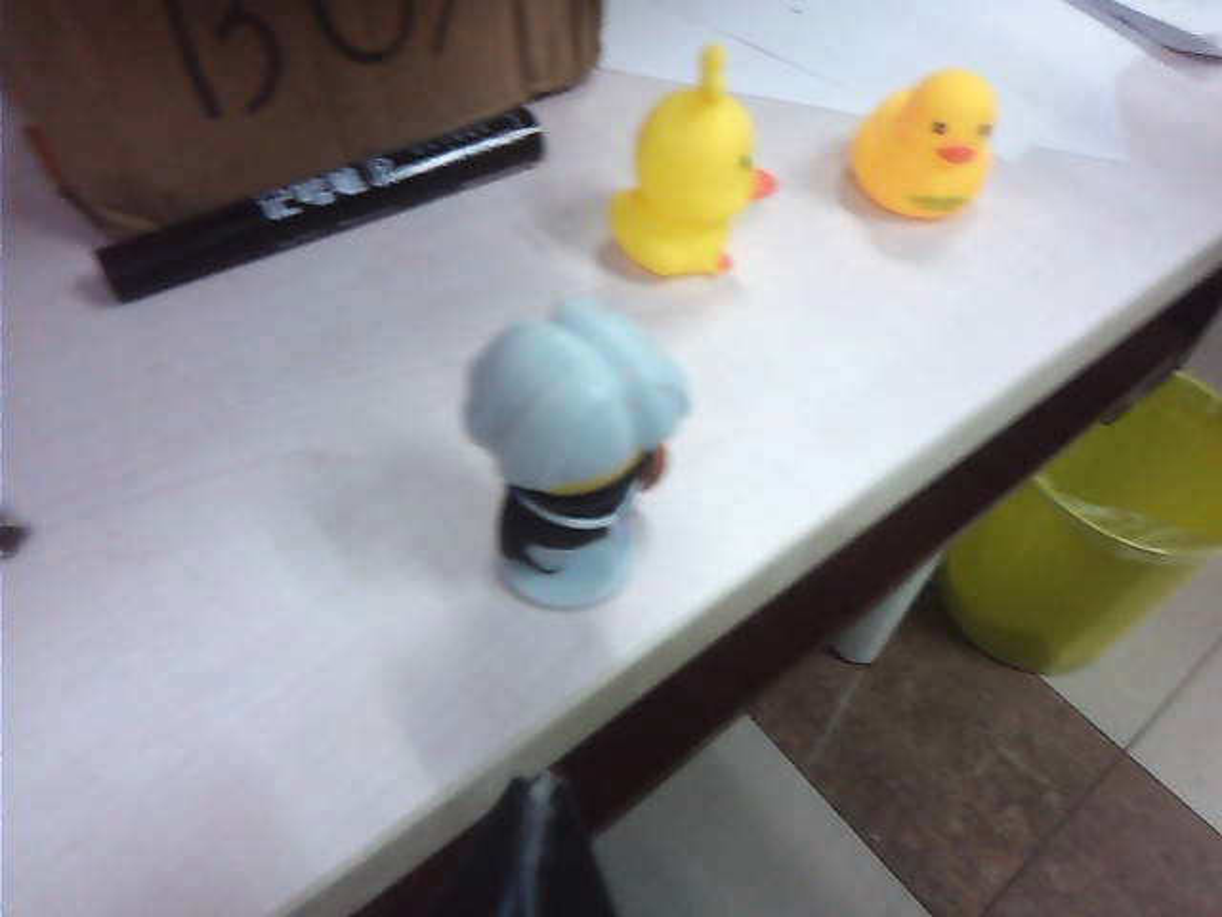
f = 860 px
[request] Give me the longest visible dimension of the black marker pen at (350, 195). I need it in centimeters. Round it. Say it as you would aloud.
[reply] Fourteen centimetres.
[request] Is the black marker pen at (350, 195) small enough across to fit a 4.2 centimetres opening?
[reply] Yes.
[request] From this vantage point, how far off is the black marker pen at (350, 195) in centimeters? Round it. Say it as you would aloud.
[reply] Twenty-six centimetres.
